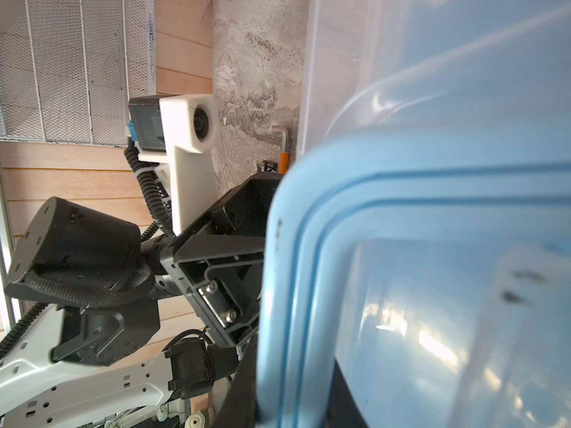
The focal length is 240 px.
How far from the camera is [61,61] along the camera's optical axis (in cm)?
45.4

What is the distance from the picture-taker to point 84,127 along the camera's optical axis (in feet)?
1.596

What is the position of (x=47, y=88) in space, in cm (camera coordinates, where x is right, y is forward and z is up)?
(-46.8, 45.7, 23.2)

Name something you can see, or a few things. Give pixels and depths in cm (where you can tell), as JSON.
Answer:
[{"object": "blue loop handle", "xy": [436, 177]}, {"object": "rack", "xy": [47, 67], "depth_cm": 44.9}]

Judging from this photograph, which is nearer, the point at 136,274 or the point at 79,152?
the point at 136,274

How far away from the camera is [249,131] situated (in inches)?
16.45

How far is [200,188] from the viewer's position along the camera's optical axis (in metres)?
0.175

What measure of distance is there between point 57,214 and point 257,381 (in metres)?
0.170

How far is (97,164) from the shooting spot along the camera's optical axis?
0.560 meters

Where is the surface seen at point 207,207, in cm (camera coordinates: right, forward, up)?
(-6.2, 18.7, 0.5)

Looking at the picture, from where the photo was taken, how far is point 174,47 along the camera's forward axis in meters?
0.584

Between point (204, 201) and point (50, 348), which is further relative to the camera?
point (50, 348)

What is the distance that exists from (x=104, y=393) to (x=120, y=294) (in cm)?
27.1

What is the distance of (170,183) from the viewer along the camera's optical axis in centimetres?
15.7

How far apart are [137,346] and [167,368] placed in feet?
0.718

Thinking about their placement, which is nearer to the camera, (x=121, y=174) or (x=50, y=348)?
(x=50, y=348)

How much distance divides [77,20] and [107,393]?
2.032 ft

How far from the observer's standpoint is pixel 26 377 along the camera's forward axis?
0.209m
